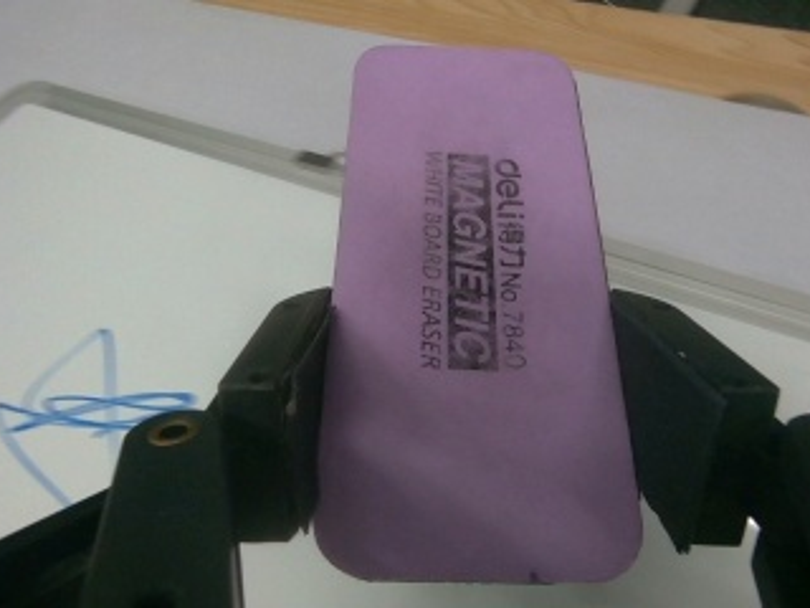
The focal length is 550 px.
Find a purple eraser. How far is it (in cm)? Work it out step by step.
Location: (477, 475)
Endpoints: (335, 315), (608, 315)
Size in the image = 608 − 335 = 273 px
True size ≈ 4.2 cm
Distance from the camera = focal length × true size / size in the image = 550 × 4.2 / 273 = 8.5 cm
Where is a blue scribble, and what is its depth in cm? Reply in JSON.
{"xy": [89, 411], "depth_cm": 19.8}
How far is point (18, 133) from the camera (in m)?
0.301
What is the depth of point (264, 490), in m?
0.070
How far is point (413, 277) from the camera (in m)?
0.083
